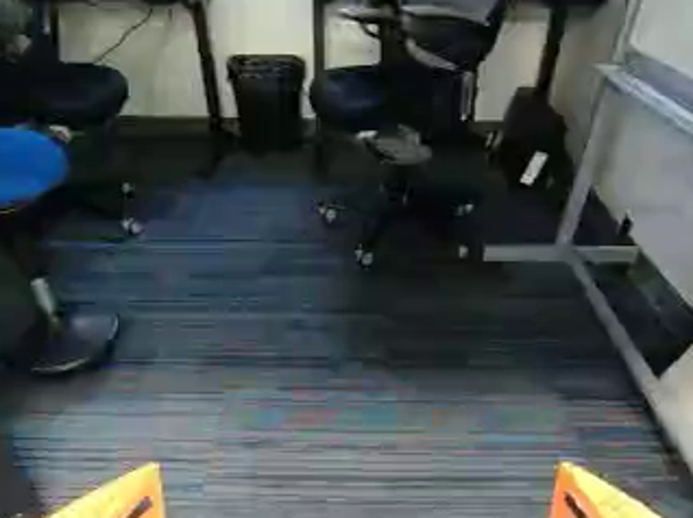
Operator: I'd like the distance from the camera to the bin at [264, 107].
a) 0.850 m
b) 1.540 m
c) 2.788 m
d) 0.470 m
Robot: c
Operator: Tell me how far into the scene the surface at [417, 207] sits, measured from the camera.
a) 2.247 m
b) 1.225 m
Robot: a
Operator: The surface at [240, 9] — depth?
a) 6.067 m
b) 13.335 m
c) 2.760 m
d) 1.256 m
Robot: c
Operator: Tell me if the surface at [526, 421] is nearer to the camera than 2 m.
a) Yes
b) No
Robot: a
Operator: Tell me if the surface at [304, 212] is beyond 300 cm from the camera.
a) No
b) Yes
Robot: a
